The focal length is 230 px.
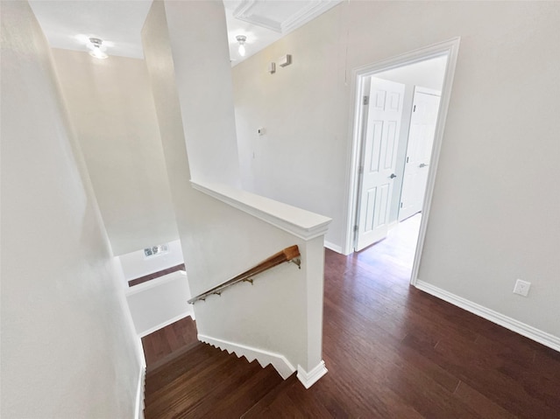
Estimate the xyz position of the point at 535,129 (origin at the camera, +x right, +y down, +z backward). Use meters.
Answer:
(1.59, -0.50, -1.40)

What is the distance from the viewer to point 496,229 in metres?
1.67

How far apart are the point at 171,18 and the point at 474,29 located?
85.6 inches

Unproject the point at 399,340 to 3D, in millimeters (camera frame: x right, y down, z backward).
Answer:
(883, 975, -1671)

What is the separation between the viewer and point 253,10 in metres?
2.34

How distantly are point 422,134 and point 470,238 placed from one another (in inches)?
87.9

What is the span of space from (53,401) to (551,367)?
254 cm

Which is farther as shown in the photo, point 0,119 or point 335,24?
point 335,24

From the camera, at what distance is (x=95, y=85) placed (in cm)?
328

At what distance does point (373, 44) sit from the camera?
2040mm

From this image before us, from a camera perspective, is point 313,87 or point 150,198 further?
point 150,198

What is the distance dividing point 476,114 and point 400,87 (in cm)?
136

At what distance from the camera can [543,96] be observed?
1348 millimetres

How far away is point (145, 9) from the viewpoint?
2.15 metres

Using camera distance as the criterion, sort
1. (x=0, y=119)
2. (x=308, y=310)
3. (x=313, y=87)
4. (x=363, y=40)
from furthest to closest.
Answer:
(x=313, y=87) → (x=363, y=40) → (x=308, y=310) → (x=0, y=119)

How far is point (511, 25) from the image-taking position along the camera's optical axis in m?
1.38

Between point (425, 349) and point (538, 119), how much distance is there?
65.2 inches

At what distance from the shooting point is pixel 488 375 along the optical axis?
140 cm

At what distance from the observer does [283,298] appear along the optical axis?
4.20ft

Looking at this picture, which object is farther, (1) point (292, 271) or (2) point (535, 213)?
(2) point (535, 213)

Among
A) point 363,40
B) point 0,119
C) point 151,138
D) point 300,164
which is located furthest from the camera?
point 151,138

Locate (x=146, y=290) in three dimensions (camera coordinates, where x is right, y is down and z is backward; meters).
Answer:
(-2.35, 1.44, -3.99)

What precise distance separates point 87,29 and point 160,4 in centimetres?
144
